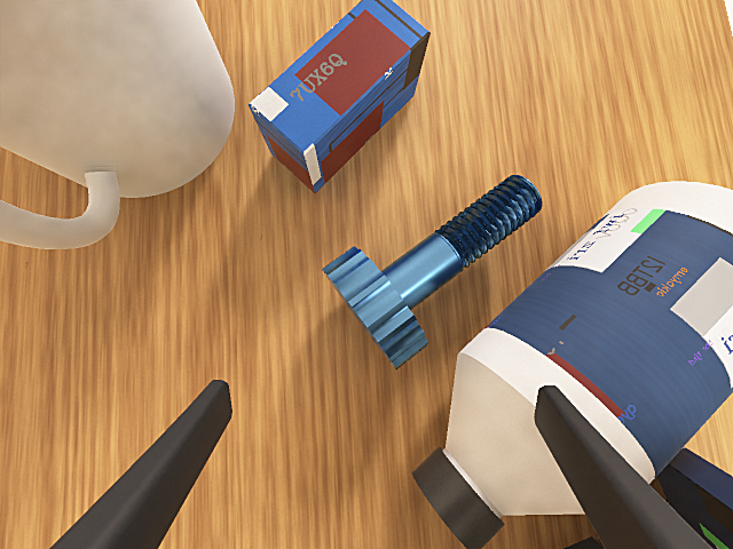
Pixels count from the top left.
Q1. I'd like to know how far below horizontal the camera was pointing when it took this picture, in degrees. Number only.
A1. 82

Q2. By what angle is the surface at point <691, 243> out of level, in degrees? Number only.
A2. 31

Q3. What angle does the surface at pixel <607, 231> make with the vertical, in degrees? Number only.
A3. 16

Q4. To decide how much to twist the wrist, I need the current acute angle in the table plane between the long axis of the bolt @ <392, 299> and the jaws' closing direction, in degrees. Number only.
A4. 37

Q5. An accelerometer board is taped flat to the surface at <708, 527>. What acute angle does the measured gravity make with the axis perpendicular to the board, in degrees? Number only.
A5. 76

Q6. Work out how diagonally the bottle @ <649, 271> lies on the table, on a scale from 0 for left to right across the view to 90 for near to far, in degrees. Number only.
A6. 42

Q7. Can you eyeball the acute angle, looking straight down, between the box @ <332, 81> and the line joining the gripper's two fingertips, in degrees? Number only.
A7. 48

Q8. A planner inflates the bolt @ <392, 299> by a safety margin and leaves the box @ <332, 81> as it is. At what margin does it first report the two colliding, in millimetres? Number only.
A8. 35

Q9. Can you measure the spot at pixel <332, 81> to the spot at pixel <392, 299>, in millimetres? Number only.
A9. 85

